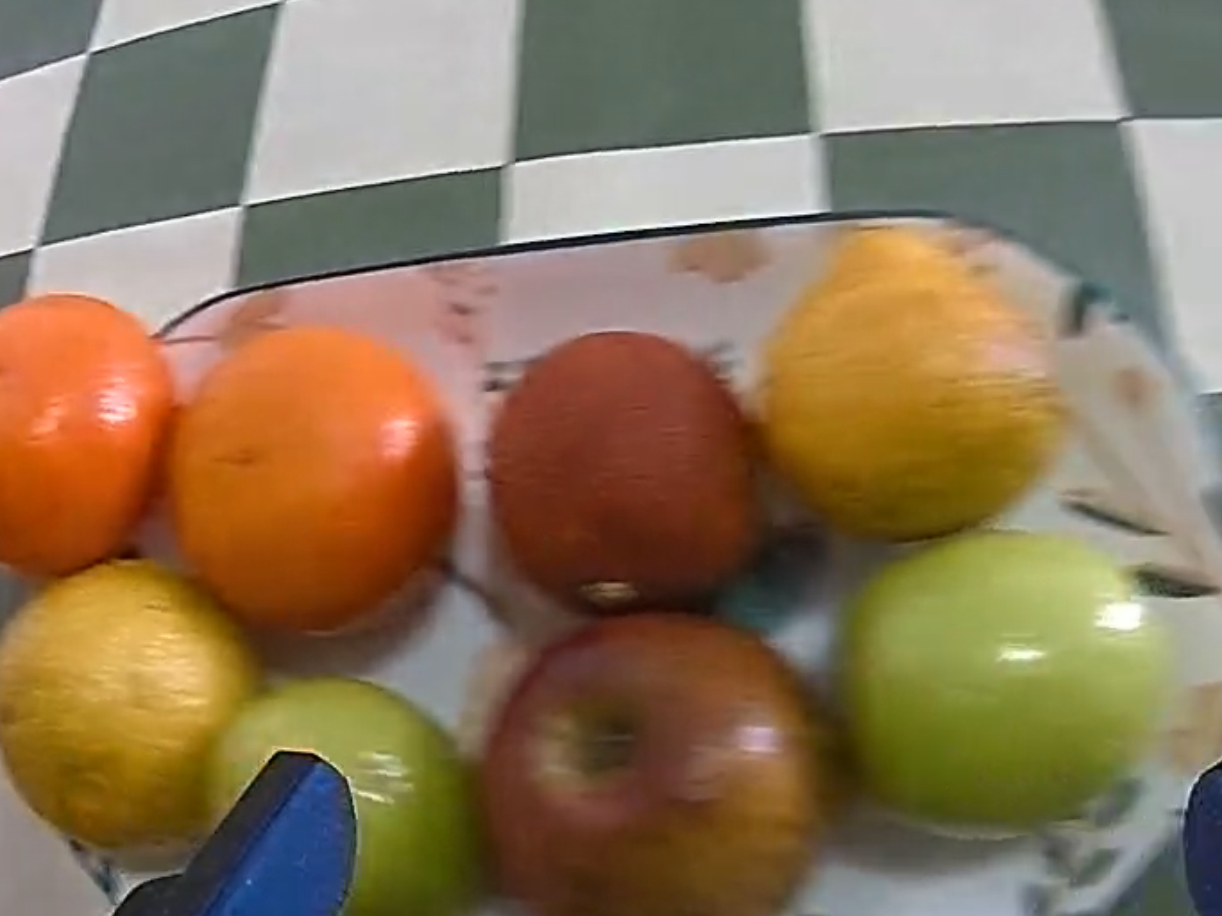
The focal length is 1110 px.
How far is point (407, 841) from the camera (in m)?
0.175
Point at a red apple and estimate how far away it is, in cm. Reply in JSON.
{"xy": [659, 786], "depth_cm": 16.6}
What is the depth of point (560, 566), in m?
0.191
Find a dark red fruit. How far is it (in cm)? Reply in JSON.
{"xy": [623, 464], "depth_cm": 18.8}
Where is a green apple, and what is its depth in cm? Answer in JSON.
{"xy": [390, 822], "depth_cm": 17.5}
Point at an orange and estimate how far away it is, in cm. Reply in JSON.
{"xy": [54, 428], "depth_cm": 18.7}
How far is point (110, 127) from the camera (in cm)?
29.0
